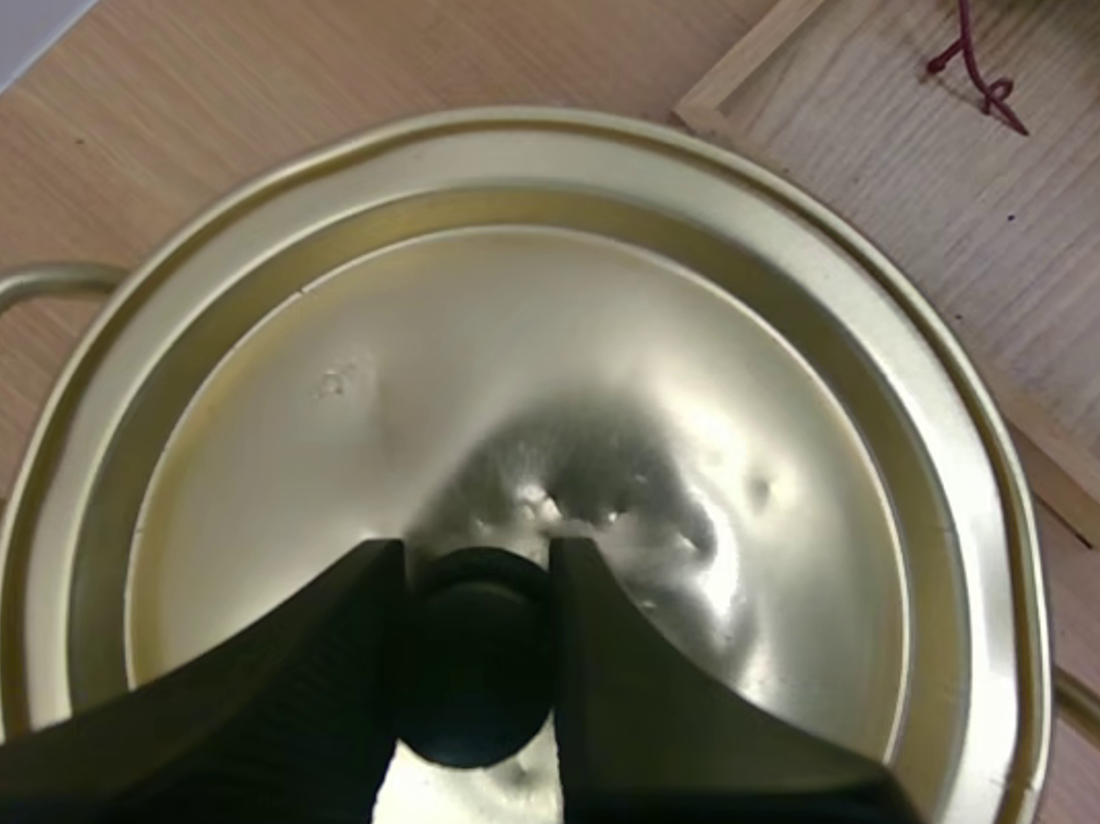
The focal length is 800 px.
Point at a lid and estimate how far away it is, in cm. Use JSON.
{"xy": [478, 327], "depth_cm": 13.8}
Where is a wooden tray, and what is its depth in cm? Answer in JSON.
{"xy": [1057, 241], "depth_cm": 21.0}
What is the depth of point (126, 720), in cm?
7.0
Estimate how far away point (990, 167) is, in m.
0.21
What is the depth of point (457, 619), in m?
0.11
